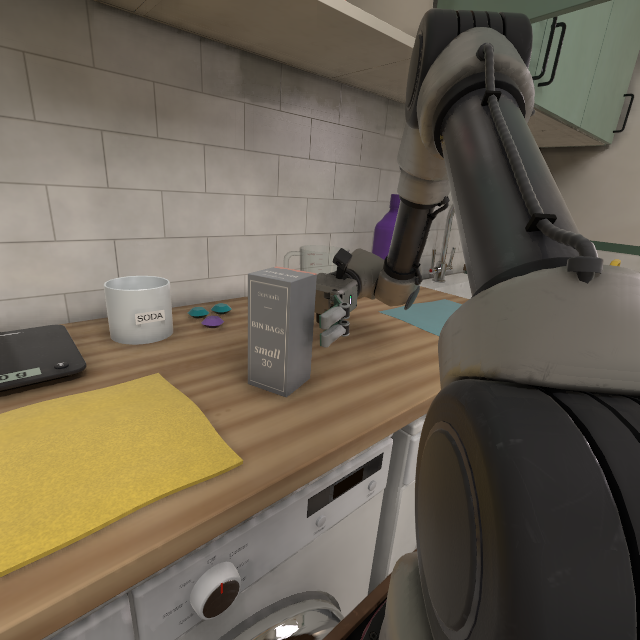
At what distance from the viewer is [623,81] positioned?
1.52 metres

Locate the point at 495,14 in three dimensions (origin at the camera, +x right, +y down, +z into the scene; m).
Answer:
(0.166, -0.290, 0.350)

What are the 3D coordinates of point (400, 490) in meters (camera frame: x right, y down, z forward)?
(0.134, 0.284, 0.613)

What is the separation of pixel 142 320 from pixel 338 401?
1.244 feet

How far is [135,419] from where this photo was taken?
0.45 metres

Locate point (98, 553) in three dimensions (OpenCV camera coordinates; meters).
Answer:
(-0.176, 0.185, 0.292)

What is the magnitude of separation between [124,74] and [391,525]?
37.33 inches

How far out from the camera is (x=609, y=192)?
1705 mm

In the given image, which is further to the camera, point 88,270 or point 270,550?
point 88,270

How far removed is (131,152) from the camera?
725 mm

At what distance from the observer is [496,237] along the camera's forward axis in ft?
0.71

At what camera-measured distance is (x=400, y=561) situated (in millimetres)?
215

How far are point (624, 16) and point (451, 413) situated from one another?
1.94 meters

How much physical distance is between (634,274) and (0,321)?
0.88 m

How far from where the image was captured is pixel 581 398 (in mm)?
149

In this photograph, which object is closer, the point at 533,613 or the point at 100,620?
the point at 533,613

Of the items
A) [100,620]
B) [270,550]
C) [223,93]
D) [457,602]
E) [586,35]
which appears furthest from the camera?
[586,35]

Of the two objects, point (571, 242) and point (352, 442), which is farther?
point (352, 442)

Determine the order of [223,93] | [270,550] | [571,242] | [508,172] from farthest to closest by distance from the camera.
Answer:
[223,93]
[270,550]
[508,172]
[571,242]

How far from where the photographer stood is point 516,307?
0.17 m

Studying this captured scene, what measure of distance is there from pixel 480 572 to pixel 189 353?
1.941 feet

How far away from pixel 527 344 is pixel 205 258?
834 mm

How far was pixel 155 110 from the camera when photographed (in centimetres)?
73.1
